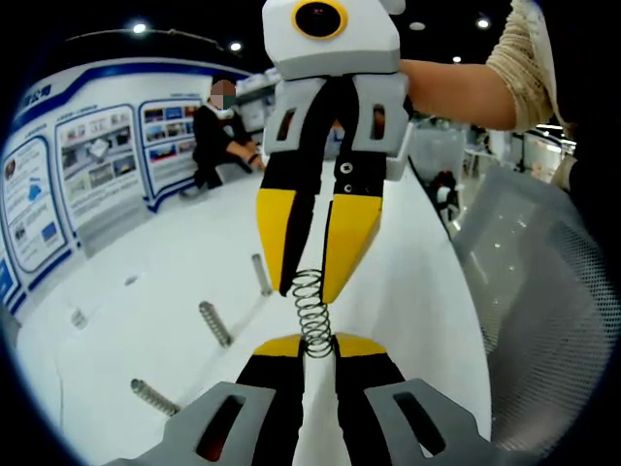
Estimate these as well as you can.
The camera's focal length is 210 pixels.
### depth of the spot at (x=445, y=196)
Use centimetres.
Approximately 84 centimetres.

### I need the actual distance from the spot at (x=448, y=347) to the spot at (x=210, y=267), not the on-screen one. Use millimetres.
Around 372 millimetres, point to point.

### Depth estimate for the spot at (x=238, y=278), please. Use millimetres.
298 millimetres or so.

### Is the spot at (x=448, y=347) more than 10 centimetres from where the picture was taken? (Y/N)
Y.

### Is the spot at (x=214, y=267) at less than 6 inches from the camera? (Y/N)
N.

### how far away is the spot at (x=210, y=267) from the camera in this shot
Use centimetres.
The depth is 33 centimetres.

